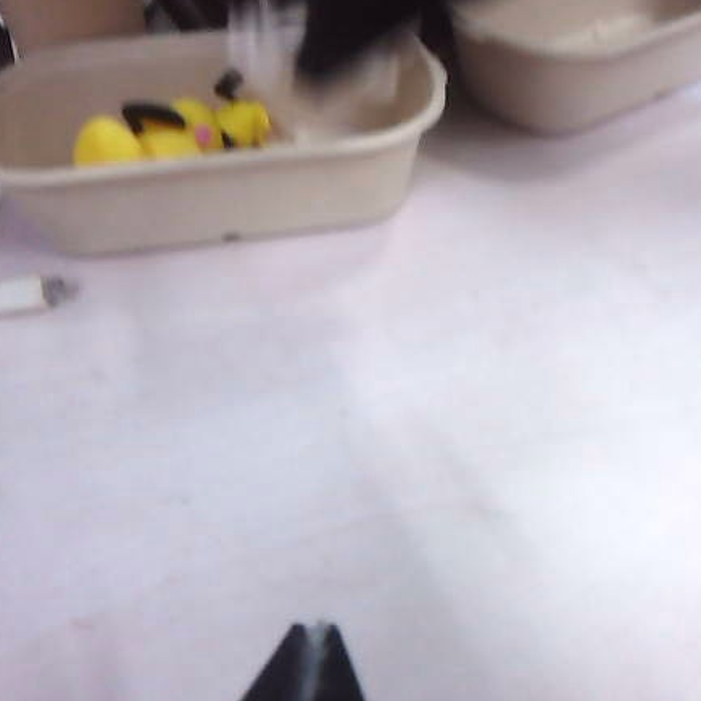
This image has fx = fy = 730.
> Sideways and up-down adjustment to point the claw at the beige pen cup at (55, 0)? No need to be exact. Use a full sentence.
The end effector points straight at the beige pen cup at (55, 0) after shifting 0.14 metres left and 0.06 metres up.
> sideways move needed to align with the plug at (15, 295)? No need to be exact. Use a full sentence.
Measured left/right from the fingertips, the plug at (15, 295) sits 0.13 metres left.
